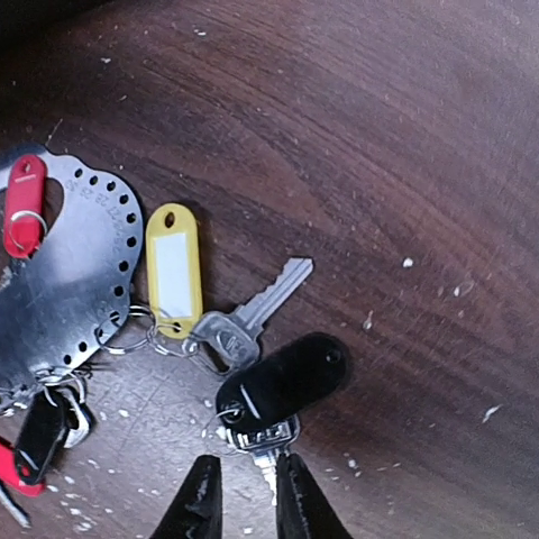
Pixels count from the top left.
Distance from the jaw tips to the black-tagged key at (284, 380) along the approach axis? Around 3.8 cm
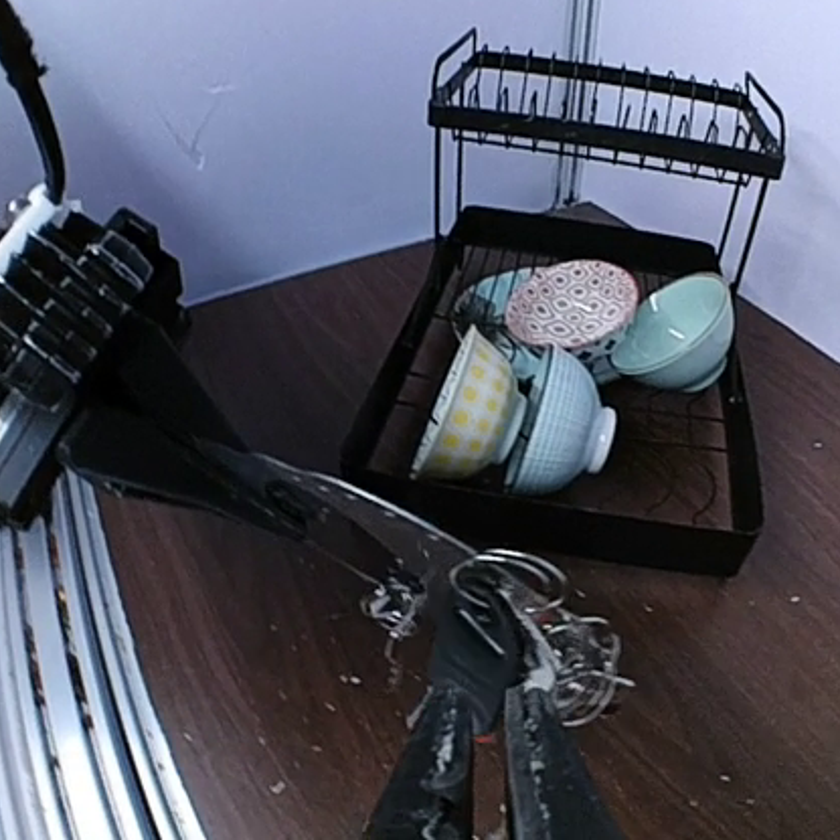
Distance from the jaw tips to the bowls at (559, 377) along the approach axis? Around 34.1 cm
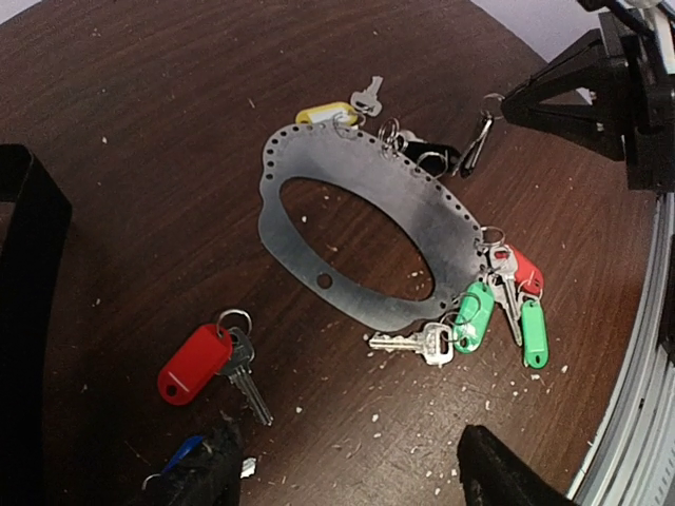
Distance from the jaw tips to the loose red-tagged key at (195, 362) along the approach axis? Around 6.2 cm
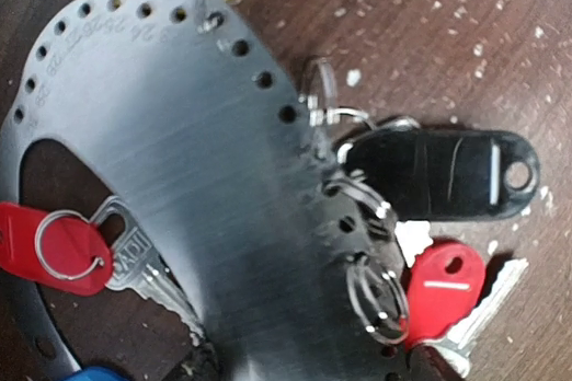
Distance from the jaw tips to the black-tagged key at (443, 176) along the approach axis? Around 1.4 cm
